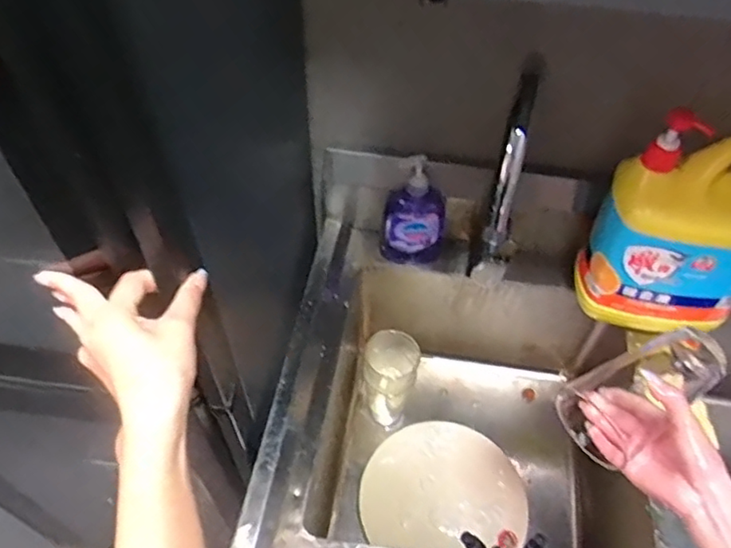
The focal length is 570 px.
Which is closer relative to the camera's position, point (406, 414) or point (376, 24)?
point (376, 24)

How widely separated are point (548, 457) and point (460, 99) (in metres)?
0.662

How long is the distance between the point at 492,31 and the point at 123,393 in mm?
593

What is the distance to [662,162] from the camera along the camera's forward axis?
68.9 centimetres

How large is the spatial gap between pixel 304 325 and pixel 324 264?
0.476 feet

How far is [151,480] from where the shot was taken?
1.199 feet

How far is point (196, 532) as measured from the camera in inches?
14.64

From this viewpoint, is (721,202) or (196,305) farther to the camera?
(721,202)

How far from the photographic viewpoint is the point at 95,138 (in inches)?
29.75

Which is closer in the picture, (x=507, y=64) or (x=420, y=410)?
(x=507, y=64)

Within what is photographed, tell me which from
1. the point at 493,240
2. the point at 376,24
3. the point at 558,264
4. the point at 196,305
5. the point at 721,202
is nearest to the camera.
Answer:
the point at 196,305

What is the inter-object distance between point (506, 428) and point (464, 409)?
0.086 m

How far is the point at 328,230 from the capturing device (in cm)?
96.3

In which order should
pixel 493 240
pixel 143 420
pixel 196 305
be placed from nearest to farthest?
pixel 143 420 → pixel 196 305 → pixel 493 240

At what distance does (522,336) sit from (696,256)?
1.232 ft

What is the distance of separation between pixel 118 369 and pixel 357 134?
615mm

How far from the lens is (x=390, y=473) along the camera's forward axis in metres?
0.958

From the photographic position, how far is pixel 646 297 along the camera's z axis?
2.559 feet

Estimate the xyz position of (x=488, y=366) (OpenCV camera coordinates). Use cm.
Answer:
(23.1, 17.5, 107.8)

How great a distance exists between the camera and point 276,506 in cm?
68.3

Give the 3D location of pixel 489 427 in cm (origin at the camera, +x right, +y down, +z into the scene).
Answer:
(23.3, 28.7, 107.3)

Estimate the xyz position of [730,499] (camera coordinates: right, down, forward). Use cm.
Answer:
(30.4, 18.8, 47.7)

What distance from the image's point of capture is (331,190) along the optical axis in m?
0.943
